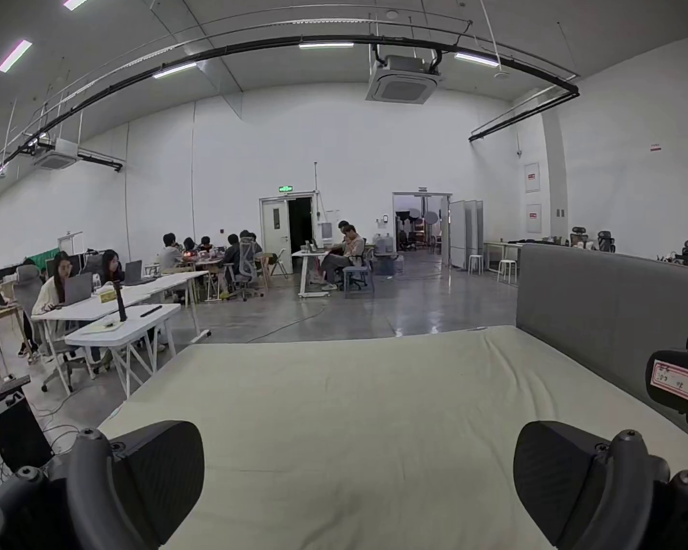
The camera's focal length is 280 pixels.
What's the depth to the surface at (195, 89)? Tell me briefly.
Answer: About 5.72 metres.
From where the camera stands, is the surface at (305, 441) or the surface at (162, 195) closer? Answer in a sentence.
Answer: The surface at (305, 441) is nearer the lens.
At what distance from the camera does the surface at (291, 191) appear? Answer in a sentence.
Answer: It's about 6.91 metres away.
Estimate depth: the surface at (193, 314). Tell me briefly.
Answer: Maybe 2.73 metres.
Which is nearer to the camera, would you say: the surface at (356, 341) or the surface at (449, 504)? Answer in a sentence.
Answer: The surface at (449, 504) is in front.
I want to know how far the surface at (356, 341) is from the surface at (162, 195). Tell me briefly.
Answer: Straight line: 7.92 metres.
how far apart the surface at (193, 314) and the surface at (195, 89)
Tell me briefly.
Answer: Close to 6.72 metres.
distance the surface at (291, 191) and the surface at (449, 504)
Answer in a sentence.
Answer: I get 7.19 metres.
